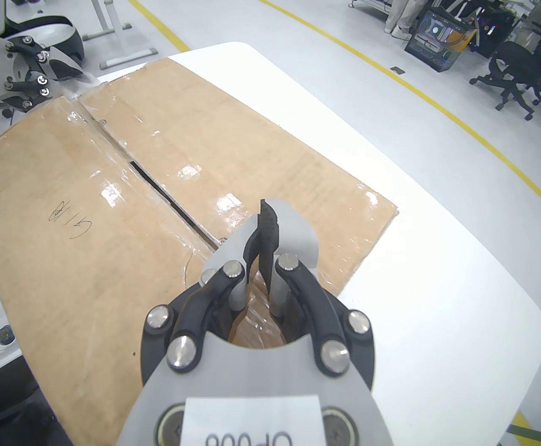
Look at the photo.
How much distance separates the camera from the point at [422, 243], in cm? Roughly 32.4cm from the viewpoint.
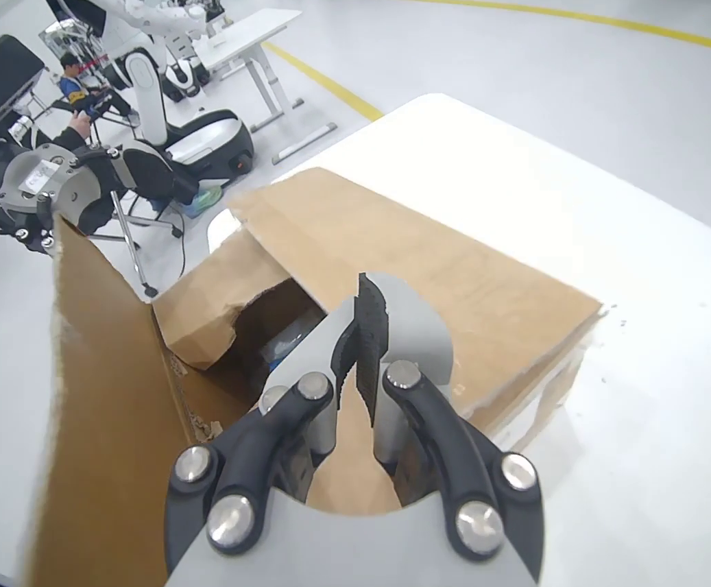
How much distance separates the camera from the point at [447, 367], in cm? Roughly 9.7cm from the viewpoint.
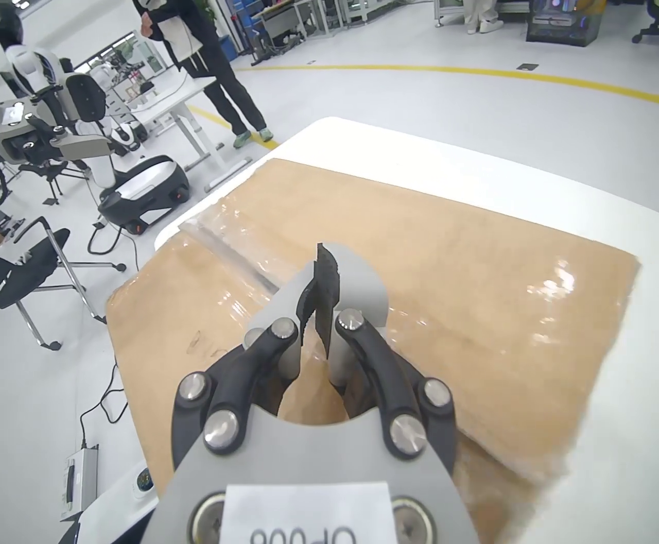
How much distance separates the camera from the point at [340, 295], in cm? Roughly 9.7cm from the viewpoint.
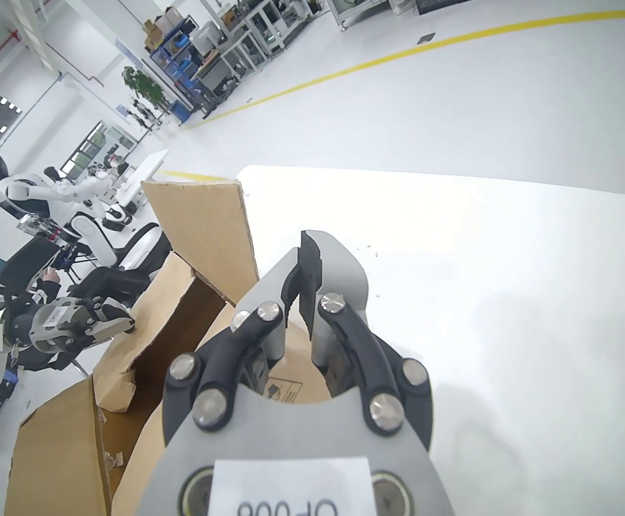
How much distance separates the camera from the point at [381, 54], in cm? Roughly 196.1cm from the viewpoint.
